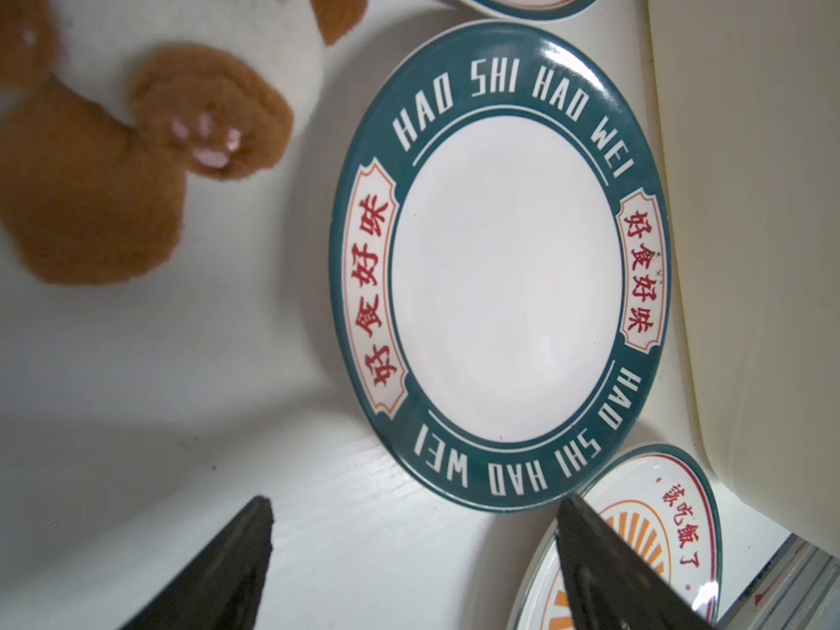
### Quick check: is the hand left or right of the small brown-and-white soft toy in the frame?
(A) left
(B) right
(B) right

### Relative to where the green-rimmed plate at <499, 232> is in the frame, is the small brown-and-white soft toy up or down?
(A) up
(B) down
(A) up

### To get to the small brown-and-white soft toy in this view, which way must the green-rimmed plate at <499, 232> slide, left or right?
(A) left
(B) right
(A) left

